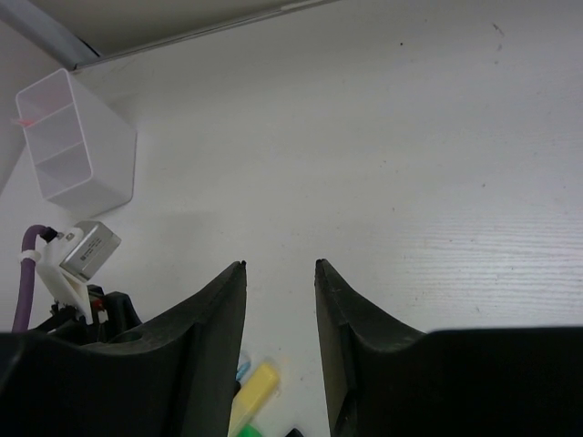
(1) Estimate how far from the lens point (547, 251) is.
Solution: 0.303 meters or so.
(2) Guess how far point (194, 23) is from the lens.
Solution: I'd say 0.697 meters.
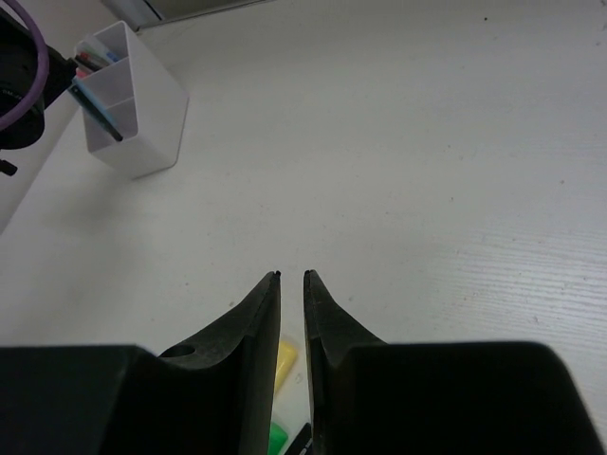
(3) Estimate how far from the lens point (327, 144) is.
Solution: 0.431 meters or so.
(4) Guess how far point (252, 142) is from the lens.
Solution: I'd say 0.484 meters.
